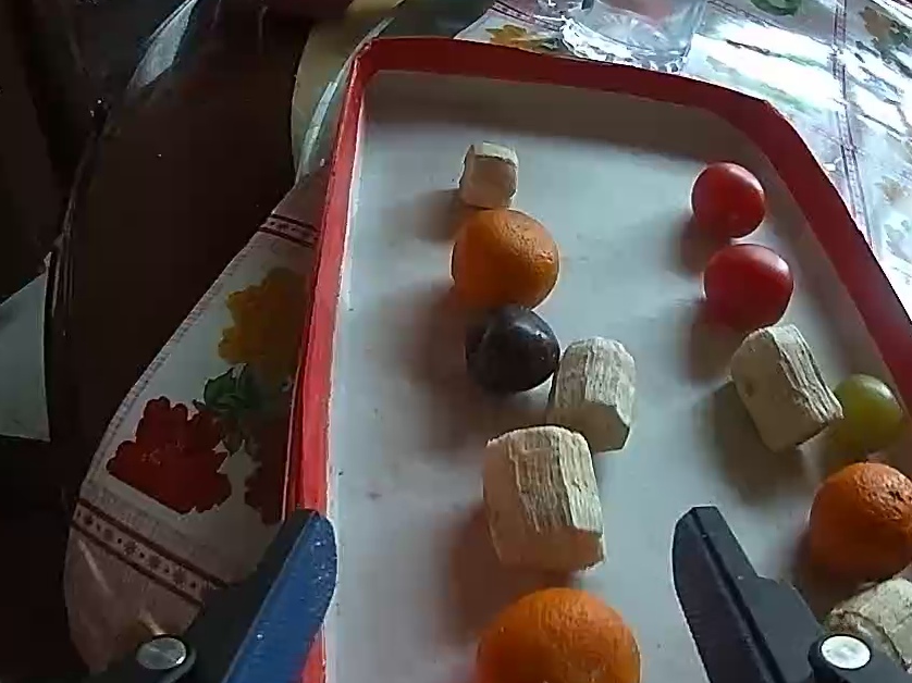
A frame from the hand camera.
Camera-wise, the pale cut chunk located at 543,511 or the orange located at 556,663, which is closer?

The orange

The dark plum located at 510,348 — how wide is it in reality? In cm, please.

2.6 cm

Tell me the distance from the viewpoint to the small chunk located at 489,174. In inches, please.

9.3 in

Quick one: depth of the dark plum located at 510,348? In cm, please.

18.5 cm

